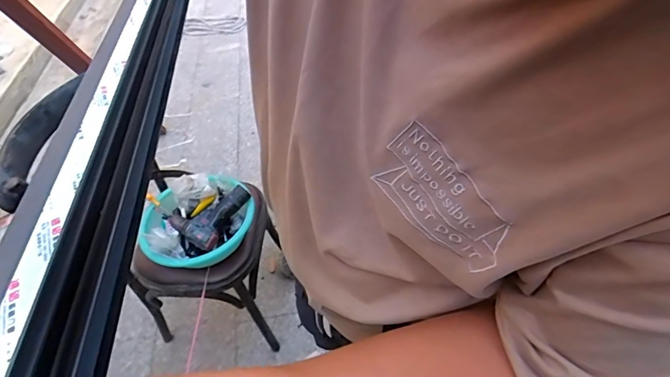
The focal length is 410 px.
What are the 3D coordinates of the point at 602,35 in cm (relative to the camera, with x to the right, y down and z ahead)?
(10.2, -5.9, 15.6)

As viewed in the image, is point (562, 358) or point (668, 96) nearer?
point (668, 96)

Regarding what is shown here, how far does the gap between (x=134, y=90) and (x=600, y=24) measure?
20.48 inches

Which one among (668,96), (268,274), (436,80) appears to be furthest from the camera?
(268,274)

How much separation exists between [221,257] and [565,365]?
981 millimetres

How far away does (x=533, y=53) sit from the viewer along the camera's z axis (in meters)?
0.17

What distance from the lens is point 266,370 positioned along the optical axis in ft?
0.92

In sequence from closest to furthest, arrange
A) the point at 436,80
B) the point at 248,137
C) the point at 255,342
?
the point at 436,80
the point at 255,342
the point at 248,137

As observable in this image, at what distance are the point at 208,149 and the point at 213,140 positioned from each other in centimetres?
7.6

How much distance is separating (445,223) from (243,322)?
1354 millimetres

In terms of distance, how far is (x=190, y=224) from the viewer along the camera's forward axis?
1081 millimetres

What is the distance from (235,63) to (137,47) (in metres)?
2.23

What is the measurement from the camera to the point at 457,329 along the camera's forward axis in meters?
0.31

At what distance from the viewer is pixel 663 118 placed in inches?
6.10

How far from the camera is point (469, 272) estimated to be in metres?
0.25

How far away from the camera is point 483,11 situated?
183 mm

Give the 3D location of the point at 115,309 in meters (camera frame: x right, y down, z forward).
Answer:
(-0.196, 0.108, 0.365)

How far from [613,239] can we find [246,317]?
142.1 cm

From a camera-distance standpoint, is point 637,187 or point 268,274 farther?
point 268,274

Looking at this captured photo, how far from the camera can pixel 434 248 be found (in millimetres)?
259

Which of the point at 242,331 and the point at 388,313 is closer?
the point at 388,313

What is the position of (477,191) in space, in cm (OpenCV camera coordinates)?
(7.5, 0.2, 21.3)

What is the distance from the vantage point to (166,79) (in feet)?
2.06
